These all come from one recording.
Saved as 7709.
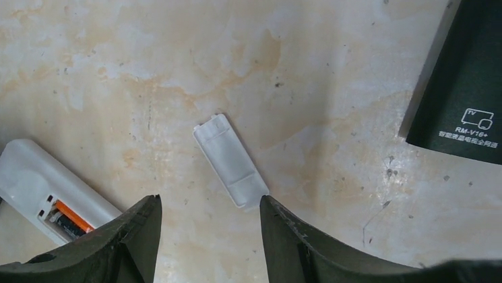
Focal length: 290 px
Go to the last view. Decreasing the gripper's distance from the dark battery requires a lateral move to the left.
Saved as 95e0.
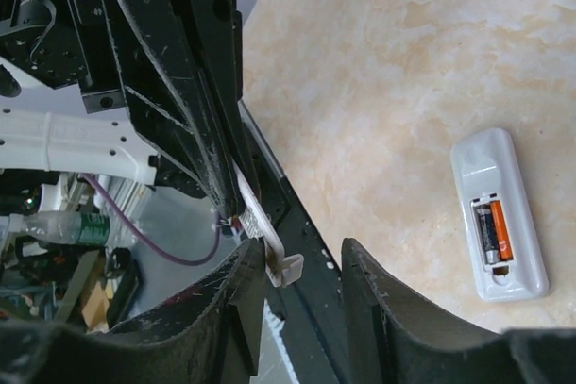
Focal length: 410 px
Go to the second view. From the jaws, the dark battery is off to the right as seen in the photo.
